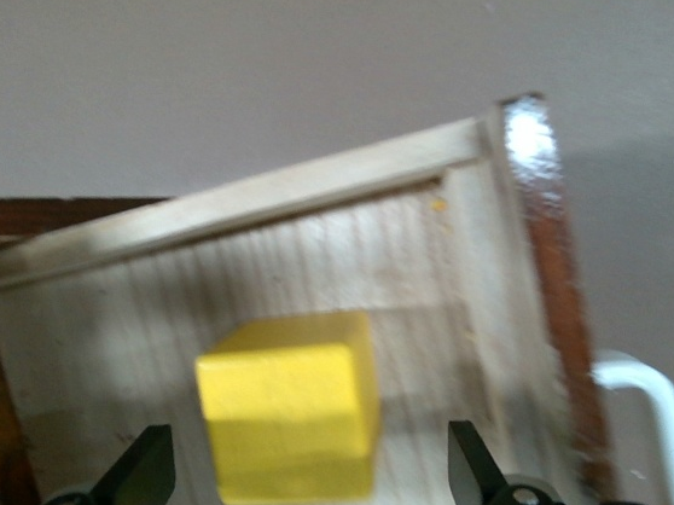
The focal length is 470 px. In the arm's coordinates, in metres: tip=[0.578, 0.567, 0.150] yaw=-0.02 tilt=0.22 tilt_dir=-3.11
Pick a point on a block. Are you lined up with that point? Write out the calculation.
Block: pixel (292, 405)
Spot straight below the gripper: (311, 431)
Gap right in the picture ≈ 0.003 m
Gap up in the picture ≈ 0.022 m
Picture right, in the arm's axes = (cos(yaw), sin(yaw)) = (cos(-0.02), sin(-0.02)) = (1.000, -0.020)
Picture up, in the arm's axes = (-sin(yaw), cos(yaw)) = (0.020, 1.000)
Move = gap right * picture right + gap up * picture up = 0.003 * (1.000, -0.020) + 0.022 * (0.020, 1.000) = (0.003, 0.022) m
New position = tip + move = (0.578, 0.567) + (0.003, 0.022) = (0.581, 0.589) m
Length of the move = sqrt(0.003^2 + 0.022^2) = 0.022 m
Lined up (within 0.02 m)? 0.022 >= 0.02, so no
